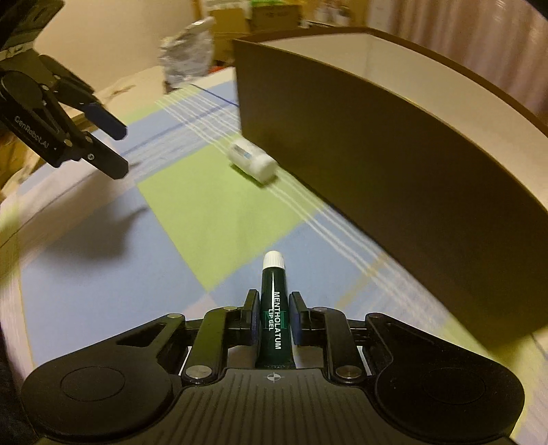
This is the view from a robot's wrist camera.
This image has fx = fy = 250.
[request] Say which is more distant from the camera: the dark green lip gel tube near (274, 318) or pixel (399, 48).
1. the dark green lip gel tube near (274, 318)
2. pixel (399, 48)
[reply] 2
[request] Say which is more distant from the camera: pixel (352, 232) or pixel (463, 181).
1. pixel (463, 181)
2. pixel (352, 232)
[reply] 2
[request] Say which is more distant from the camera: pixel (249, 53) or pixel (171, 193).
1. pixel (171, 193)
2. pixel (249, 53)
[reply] 1
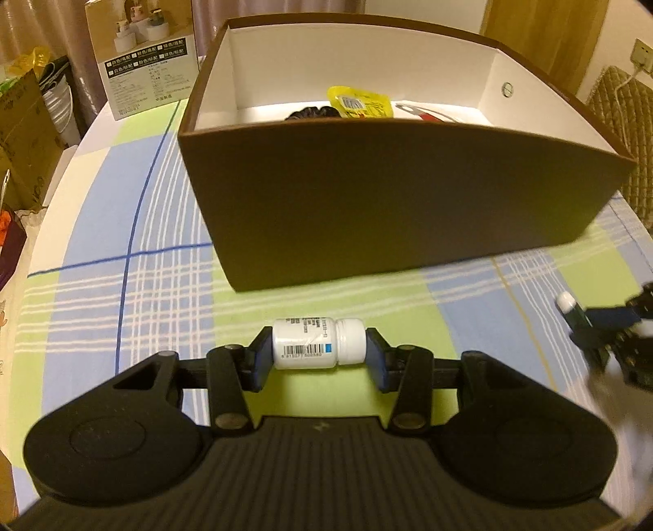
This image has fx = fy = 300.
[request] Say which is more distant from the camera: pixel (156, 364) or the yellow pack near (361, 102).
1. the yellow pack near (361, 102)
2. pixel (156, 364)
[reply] 1
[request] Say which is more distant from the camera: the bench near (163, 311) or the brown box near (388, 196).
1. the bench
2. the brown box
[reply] 1
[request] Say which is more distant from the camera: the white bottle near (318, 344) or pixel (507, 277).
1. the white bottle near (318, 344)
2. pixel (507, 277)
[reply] 2
